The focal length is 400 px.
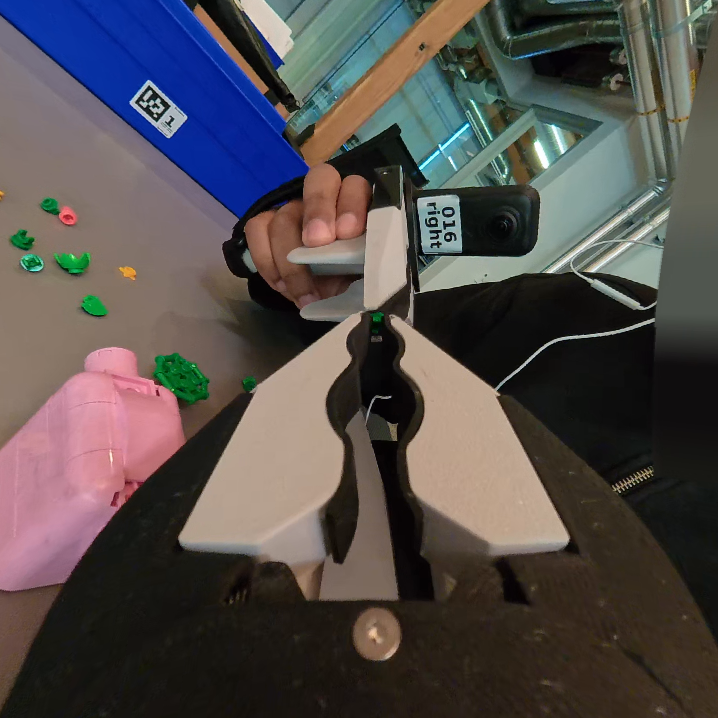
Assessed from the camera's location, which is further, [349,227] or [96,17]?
[96,17]

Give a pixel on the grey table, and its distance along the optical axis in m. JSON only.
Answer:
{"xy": [59, 170], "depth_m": 0.270}

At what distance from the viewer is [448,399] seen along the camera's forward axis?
0.307 ft

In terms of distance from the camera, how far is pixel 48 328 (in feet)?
0.613

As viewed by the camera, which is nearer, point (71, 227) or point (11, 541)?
point (11, 541)

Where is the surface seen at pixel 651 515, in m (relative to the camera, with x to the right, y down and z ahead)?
(0.184, 0.098, 0.240)

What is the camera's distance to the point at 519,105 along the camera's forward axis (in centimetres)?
375.9

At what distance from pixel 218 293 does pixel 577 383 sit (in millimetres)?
295

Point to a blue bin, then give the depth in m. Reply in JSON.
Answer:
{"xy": [111, 35], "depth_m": 0.356}

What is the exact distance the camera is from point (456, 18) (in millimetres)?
2359

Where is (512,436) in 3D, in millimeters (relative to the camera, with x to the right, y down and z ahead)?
(33, 17, 83)

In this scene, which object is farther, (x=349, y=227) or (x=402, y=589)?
(x=402, y=589)

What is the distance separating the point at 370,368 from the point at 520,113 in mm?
4657

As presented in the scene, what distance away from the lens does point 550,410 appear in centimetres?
31.0

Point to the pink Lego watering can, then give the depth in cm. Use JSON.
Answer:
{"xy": [80, 461], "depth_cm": 11.0}

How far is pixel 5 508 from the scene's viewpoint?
121 millimetres

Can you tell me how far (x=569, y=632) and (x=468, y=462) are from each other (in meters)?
0.032

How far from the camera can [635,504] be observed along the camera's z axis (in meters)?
0.246

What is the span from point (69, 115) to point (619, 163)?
3.566 m

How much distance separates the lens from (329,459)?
0.261 feet
